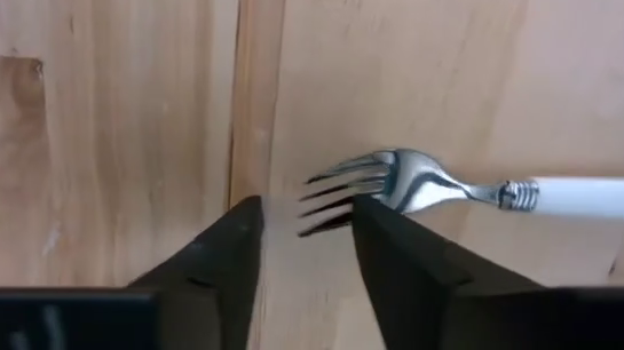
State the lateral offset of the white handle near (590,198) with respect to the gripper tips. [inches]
4 inches right, more or less.
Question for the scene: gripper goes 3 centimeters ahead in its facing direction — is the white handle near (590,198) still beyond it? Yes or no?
No
